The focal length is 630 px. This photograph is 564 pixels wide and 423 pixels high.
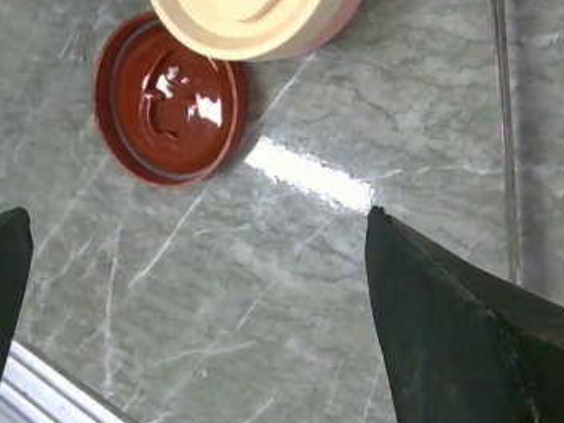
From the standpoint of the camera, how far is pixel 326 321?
0.405 m

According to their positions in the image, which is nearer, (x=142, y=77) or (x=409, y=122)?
(x=409, y=122)

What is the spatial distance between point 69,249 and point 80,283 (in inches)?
1.10

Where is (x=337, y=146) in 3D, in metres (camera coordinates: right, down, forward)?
(0.033, -0.039, 0.377)

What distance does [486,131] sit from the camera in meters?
0.340

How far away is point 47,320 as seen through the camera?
520 millimetres

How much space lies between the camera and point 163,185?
1.367 feet

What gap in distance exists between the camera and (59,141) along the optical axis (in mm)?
472

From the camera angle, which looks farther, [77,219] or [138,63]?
[77,219]

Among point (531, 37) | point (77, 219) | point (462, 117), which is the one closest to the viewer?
point (531, 37)

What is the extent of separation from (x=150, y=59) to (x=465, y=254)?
0.230m

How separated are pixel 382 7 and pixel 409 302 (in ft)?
0.871

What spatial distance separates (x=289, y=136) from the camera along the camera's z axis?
0.389 meters

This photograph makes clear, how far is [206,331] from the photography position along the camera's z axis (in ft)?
1.468

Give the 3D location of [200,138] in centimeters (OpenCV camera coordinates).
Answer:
(-5.3, -4.8, 40.6)

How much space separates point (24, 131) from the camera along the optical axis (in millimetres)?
488

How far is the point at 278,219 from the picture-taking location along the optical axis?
40.5 cm

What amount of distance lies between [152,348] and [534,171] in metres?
0.292

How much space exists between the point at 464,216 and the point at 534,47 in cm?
9.5

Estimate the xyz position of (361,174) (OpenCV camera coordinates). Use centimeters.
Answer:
(4.6, -2.2, 37.5)

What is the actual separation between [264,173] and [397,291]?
28.0cm

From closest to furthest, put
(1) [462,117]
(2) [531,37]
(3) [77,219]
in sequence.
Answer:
1. (2) [531,37]
2. (1) [462,117]
3. (3) [77,219]

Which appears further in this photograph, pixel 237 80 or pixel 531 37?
pixel 237 80
